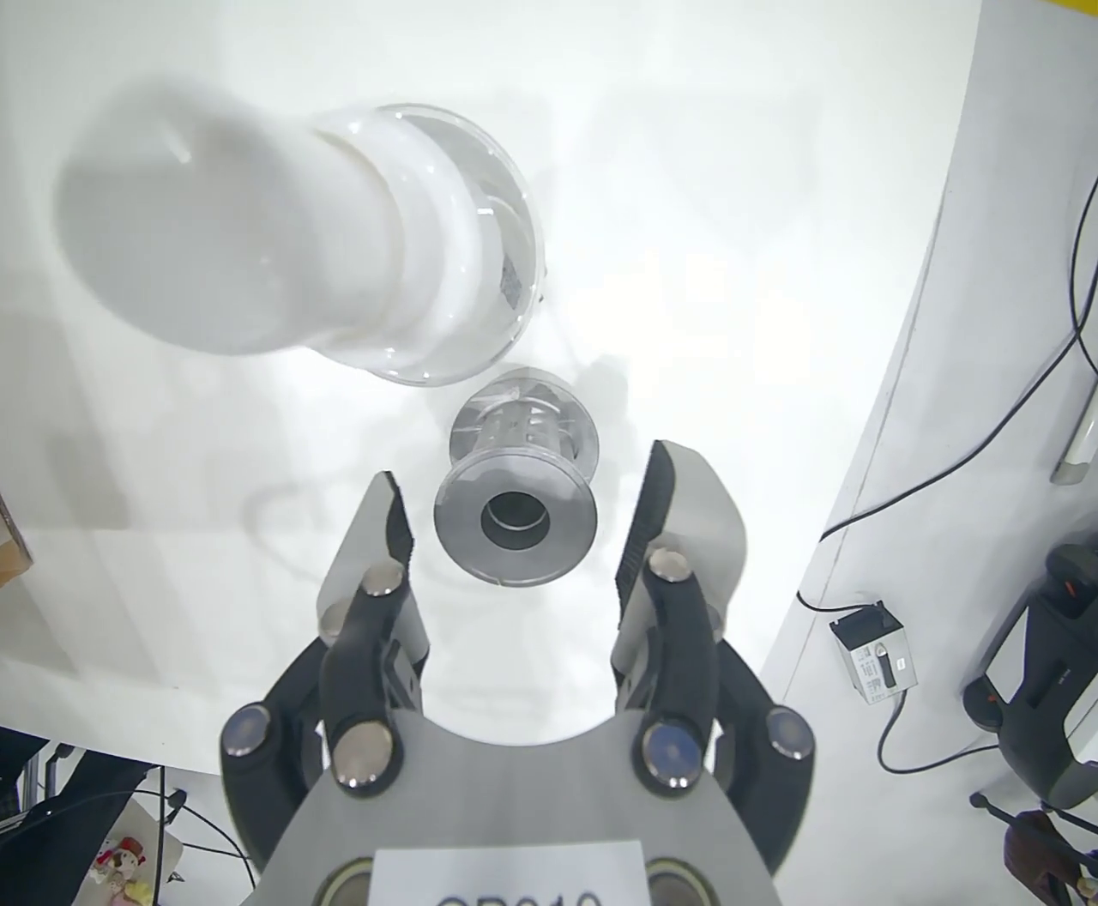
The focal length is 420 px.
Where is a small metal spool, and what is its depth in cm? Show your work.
Pixel: (516, 517)
Edge pixels: (447, 476), (590, 479)
Size in pixels = √((590 - 447)² + (479 - 476)²) = 143 px
Physical size ≈ 3.8 cm
Depth = focal length · physical size / size in pixels = 420 · 3.8 / 143 = 11.2 cm
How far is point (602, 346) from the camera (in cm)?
15.6
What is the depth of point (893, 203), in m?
0.131
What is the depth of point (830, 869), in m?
1.376
